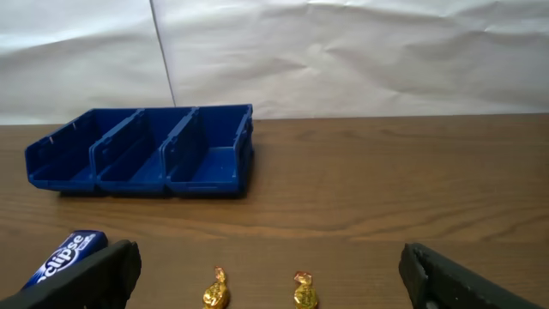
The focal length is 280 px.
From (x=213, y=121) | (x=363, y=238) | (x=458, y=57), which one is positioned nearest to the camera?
(x=363, y=238)

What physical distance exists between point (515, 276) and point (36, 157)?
1.921ft

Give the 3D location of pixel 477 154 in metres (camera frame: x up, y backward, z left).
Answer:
(0.004, -0.454, -0.333)

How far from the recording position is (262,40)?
52.6 centimetres

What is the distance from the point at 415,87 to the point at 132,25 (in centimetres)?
56.3

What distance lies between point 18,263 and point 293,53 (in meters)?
0.504

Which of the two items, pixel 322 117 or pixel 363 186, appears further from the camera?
pixel 322 117

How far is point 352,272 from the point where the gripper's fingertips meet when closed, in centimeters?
21.6

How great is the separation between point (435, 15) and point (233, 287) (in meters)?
0.538

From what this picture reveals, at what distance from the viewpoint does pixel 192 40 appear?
1.759ft

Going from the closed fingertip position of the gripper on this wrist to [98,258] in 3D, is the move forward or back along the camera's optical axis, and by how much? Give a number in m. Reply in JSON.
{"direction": "back", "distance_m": 0.020}

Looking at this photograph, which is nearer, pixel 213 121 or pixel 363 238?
pixel 363 238

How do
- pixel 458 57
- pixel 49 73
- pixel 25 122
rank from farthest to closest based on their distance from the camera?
pixel 25 122
pixel 49 73
pixel 458 57

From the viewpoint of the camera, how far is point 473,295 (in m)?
0.066

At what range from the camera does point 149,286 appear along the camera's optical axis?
0.279 m

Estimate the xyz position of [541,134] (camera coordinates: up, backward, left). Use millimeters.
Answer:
(41, -501, -482)

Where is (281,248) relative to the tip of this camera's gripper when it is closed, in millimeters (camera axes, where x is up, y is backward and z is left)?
(-71, -213, -9)

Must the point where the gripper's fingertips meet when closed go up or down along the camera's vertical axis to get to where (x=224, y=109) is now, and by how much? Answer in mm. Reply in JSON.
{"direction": "up", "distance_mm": 112}

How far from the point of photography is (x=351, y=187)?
39.9 centimetres

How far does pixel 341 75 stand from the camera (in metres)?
0.548

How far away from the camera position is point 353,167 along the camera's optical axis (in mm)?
442

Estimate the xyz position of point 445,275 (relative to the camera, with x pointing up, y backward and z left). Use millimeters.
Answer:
(-32, -75, -47)

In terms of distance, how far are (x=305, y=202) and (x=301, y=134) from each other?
0.206 meters

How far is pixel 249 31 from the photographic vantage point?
51.9cm

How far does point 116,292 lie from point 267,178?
1.155 ft

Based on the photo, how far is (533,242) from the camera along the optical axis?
30.0 cm
